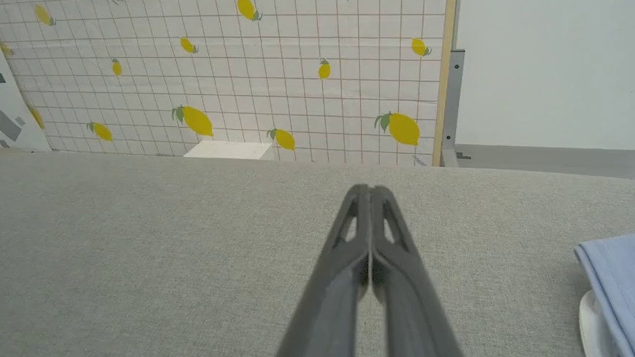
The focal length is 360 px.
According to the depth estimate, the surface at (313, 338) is 6.3 cm from the camera.
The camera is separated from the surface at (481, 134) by 103.8 cm.
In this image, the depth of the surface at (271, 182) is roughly 42.9 cm.
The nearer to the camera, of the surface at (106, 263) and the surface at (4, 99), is the surface at (106, 263).
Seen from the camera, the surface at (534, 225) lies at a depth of 32.1 cm.
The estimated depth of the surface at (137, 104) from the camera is 108.8 cm.
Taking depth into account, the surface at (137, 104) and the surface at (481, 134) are 101.5 cm apart.
